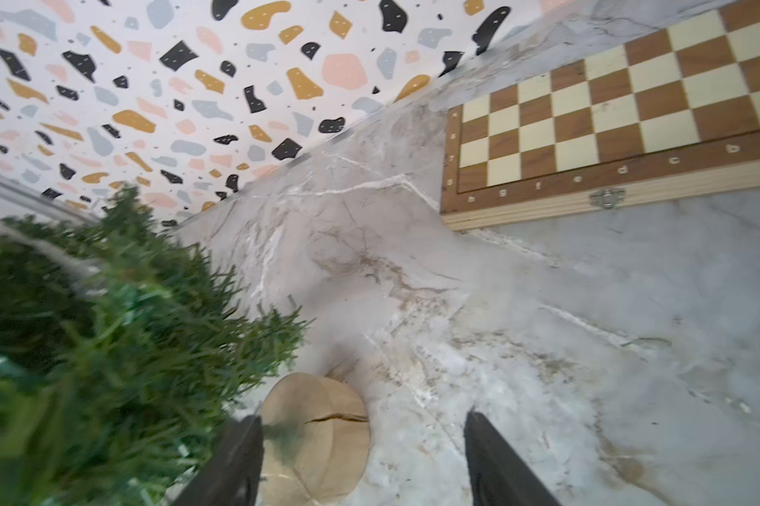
From fingertips to the wooden chessboard at (x=661, y=119), what's the distance?
Answer: approximately 0.268 m
